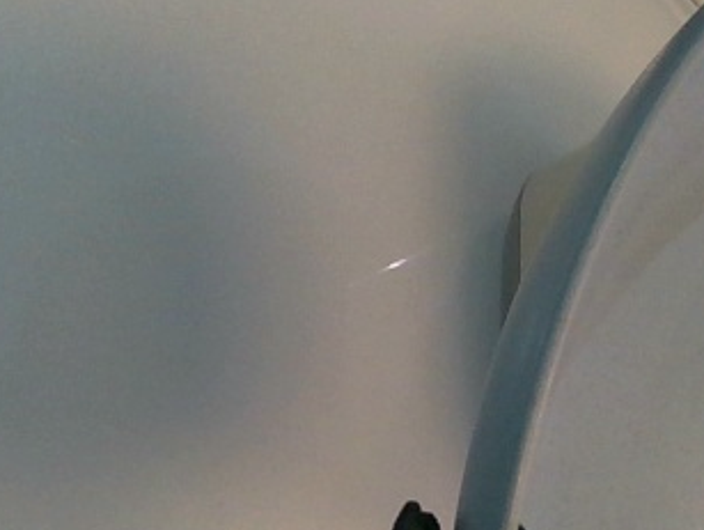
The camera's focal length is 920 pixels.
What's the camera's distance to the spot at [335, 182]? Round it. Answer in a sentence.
Looking through the camera, the spot at [335, 182] is about 19 inches away.

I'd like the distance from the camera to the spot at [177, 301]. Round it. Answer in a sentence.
The camera's distance to the spot at [177, 301] comes out to 17 inches.

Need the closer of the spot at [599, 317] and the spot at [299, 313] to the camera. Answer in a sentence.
Of the spot at [599, 317] and the spot at [299, 313], the camera is closer to the spot at [599, 317].

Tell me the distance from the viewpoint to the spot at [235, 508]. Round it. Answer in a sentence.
In camera coordinates, the spot at [235, 508] has a depth of 16 inches.

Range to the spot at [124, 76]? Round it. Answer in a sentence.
From the look of it, the spot at [124, 76] is 18 inches from the camera.

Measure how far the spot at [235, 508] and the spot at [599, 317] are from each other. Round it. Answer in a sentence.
As the crow flies, the spot at [235, 508] to the spot at [599, 317] is 13 inches.

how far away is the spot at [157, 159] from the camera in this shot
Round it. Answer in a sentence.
The spot at [157, 159] has a depth from the camera of 18 inches.

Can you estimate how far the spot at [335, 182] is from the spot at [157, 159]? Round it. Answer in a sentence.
The segment joining the spot at [157, 159] and the spot at [335, 182] has a length of 4 inches.

